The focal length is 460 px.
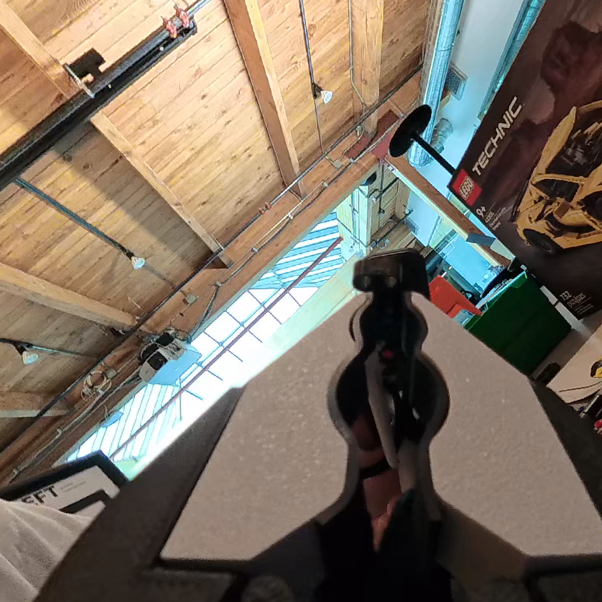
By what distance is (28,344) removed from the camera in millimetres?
4813

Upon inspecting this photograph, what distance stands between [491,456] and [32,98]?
3.643 m

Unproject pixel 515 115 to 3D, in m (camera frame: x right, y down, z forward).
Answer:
(0.234, -0.195, 0.471)

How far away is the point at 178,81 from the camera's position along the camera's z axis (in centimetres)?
380.3

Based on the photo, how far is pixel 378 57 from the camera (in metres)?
4.768

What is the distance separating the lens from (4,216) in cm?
367.1

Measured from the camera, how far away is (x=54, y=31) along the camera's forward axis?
9.818ft

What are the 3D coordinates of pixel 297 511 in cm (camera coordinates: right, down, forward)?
(0.0, 3.3, 6.8)

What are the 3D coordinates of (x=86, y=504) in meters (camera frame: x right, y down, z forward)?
(-0.331, 0.341, 0.808)

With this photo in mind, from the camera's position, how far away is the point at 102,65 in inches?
129.84

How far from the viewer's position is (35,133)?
9.351 feet

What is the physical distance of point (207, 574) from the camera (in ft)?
0.206

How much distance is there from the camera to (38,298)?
4010 mm
